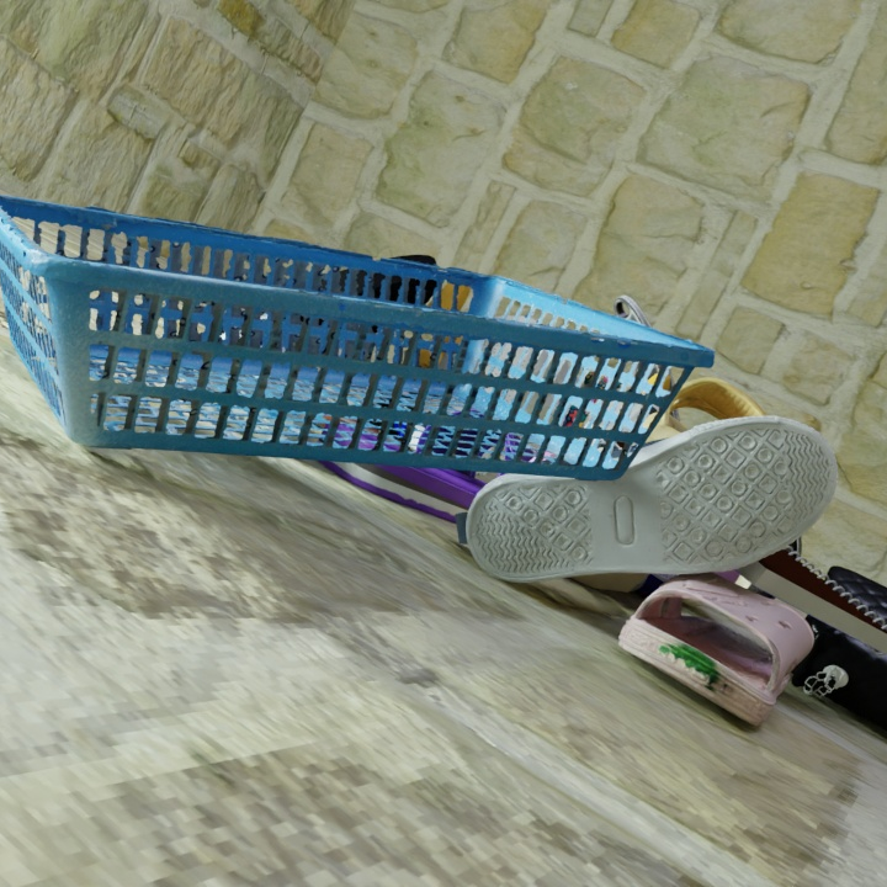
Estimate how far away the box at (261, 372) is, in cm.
85.4
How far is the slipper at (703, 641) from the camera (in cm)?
69.6
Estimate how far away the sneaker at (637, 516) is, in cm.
71.3
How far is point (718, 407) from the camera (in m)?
1.16
